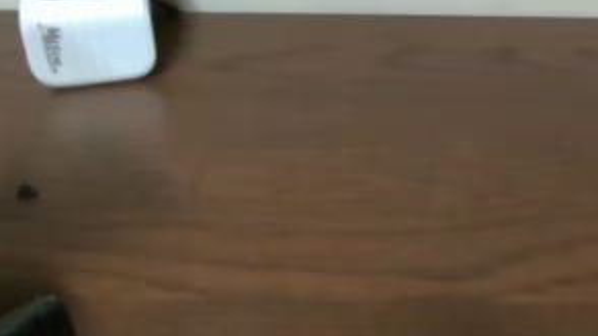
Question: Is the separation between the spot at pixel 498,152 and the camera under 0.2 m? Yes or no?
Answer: no

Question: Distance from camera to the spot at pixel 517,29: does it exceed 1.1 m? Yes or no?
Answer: no

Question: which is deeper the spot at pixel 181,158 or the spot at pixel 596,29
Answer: spot at pixel 596,29

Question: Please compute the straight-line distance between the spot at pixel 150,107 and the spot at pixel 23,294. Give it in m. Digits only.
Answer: 0.175

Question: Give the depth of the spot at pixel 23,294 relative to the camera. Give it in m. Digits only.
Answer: 0.347

